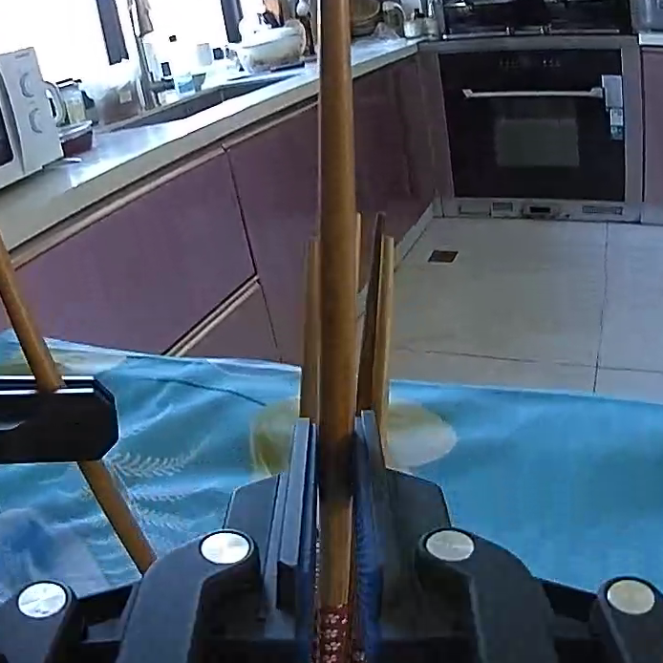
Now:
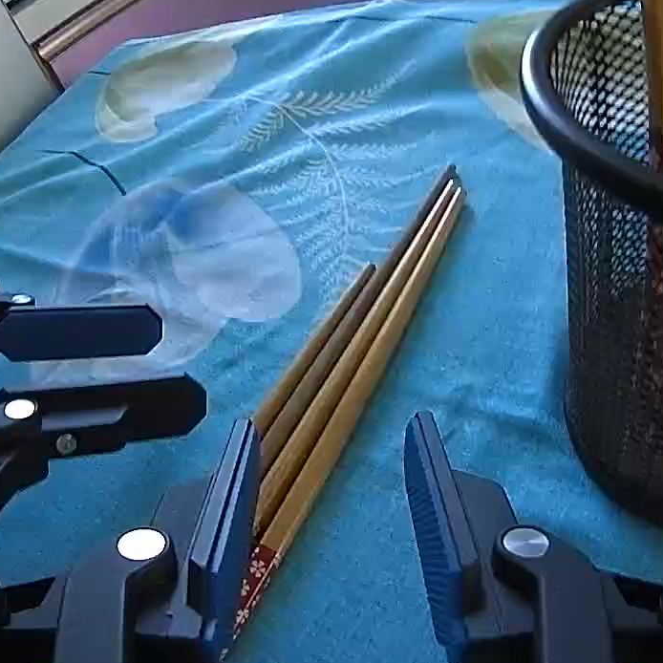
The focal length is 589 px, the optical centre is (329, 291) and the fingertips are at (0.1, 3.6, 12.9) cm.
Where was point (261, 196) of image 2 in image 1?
[93, 545]
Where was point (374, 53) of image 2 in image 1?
[185, 422]
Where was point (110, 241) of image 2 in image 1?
out of view
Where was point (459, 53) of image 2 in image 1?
[245, 433]
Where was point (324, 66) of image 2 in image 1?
[147, 430]
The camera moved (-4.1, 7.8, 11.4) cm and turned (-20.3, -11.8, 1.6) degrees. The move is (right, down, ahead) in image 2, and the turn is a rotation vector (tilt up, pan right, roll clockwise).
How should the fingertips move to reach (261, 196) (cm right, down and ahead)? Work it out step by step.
Match in image 1: (93, 545)
Lens distortion: too large to triangulate
Depth by eye ≈ 25.9 cm
Right of the camera = (x - centre x) × depth / focal length = (261 - 329) × 25.9 / 589 = -3.0 cm
Down from the camera = (y - centre y) × depth / focal length = (196 - 291) × 25.9 / 589 = -4.2 cm
From the fingertips = (right, down, depth) - fingertips = (-3.0, -4.2, 25.9) - (0.1, 3.6, 12.9) = (-3.1, -7.8, 13.0) cm
Between the fingers? no
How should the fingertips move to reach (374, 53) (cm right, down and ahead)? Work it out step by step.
Match in image 1: (185, 422)
Lens distortion: too large to triangulate
Depth by eye ≈ 30.4 cm
Right of the camera ≈ 2.5 cm
Down from the camera ≈ -13.1 cm
From the fingertips = (right, down, depth) - fingertips = (2.5, -13.1, 30.4) - (0.1, 3.6, 12.9) = (2.4, -16.7, 17.5) cm
Between the fingers? no
